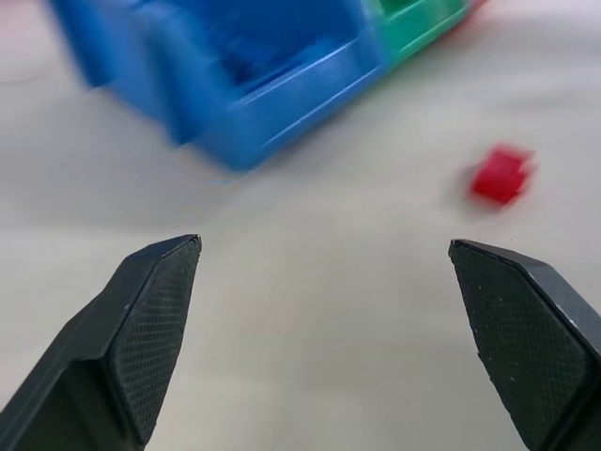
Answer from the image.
The spot at (x=593, y=323) is how far from the camera? Give it in meters. Digits only. -> 0.060
What is the distance between the camera and the spot at (x=175, y=287)? Give it in meters. Digits only. -> 0.081
What distance separates the red block at (x=500, y=175) from the camera? Give it in meters. Digits only. -> 0.187
What is the true 3D distance from the spot at (x=185, y=282) to the red block at (x=500, y=175)? Give it in meters. Digits only. -> 0.167
Give me the range from the camera to the spot at (x=348, y=40). Give it in meters. Digits only. -> 0.212
Okay, how far behind the spot at (x=185, y=282) does the spot at (x=500, y=189) sit? Give it in meters. Digits only. -> 0.098
What distance is the spot at (x=128, y=401) from the camera at? Give it in meters. Digits only. -> 0.060
Looking at this photo, what's the depth of the spot at (x=240, y=101)? Give it in meters. Digits only. -> 0.168
